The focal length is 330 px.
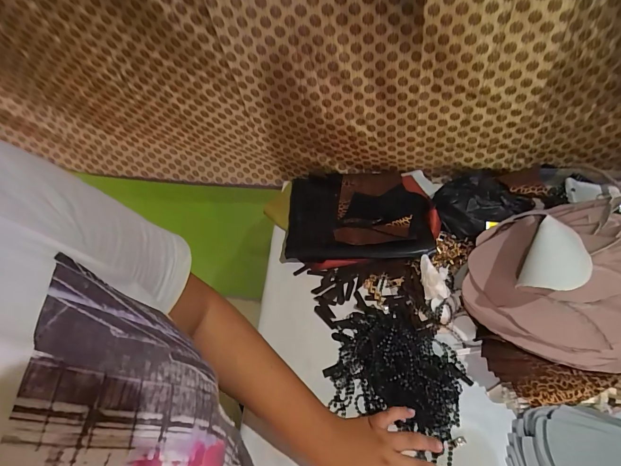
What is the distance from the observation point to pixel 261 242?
3.284 feet

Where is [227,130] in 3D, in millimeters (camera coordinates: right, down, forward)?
(-170, -209, 671)

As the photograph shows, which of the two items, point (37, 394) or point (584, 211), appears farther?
point (584, 211)

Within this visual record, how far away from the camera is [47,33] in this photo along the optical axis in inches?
21.52

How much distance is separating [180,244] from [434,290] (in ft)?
1.188

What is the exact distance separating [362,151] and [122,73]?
46.4 cm

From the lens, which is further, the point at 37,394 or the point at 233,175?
the point at 233,175

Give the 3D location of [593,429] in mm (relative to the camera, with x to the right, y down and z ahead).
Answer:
(330, 229, 382)

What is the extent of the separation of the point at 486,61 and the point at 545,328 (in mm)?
365

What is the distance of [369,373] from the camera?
44.7 centimetres

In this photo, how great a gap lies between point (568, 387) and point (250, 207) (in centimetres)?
74.7

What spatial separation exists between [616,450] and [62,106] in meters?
1.057

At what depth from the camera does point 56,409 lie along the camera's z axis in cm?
13.8

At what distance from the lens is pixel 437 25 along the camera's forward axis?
433 millimetres

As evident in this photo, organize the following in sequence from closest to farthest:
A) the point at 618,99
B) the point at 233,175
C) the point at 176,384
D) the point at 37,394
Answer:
the point at 37,394 < the point at 176,384 < the point at 618,99 < the point at 233,175

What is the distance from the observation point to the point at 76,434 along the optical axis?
14.0 cm

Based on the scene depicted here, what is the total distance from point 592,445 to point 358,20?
0.603 meters

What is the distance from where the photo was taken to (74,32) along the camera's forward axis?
1.781 feet

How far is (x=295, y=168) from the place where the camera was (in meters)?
0.746

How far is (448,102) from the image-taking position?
0.529 m

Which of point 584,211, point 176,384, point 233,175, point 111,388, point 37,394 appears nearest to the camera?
point 37,394

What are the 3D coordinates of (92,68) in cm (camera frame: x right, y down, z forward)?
(-39.2, -29.5, 59.0)

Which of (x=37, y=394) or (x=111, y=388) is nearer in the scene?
(x=37, y=394)
